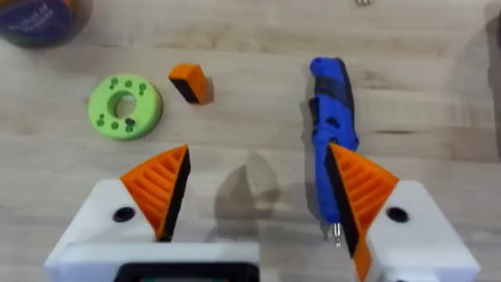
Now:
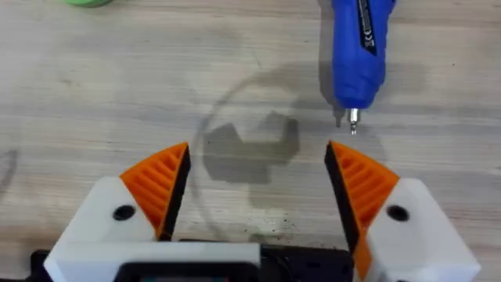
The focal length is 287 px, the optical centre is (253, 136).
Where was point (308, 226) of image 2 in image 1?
out of view
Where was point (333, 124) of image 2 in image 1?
[321, 237]
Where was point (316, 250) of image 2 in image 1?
out of view
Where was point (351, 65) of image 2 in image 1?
[329, 188]
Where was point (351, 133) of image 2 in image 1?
[338, 245]
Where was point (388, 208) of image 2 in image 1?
on the gripper
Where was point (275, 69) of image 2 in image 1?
[269, 189]
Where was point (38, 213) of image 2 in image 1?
out of view
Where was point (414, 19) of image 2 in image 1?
[376, 152]
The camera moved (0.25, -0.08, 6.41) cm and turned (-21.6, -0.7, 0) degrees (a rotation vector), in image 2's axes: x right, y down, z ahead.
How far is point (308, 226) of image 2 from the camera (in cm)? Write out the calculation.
Match in image 1: out of view, so can't triangulate
Estimated depth ≈ 31.8 cm
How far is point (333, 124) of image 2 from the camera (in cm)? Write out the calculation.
Match in image 1: (321, 237)
Lens distortion: small
Without the rotation = (321, 237) rotated by (21.6, 0.7, 0) degrees = (321, 125)
Parallax in x = 321 − 333 = -12 px
Pixels from centre = 321 − 253 = 68 px
Depth = (focal length × move right − pixels from centre × move ahead) / parallax = (287 × 0.25 − 68 × 6.41) / (-12) = (71.75 − 435.88) / (-12) = -364.13 / (-12) = 30.3 cm
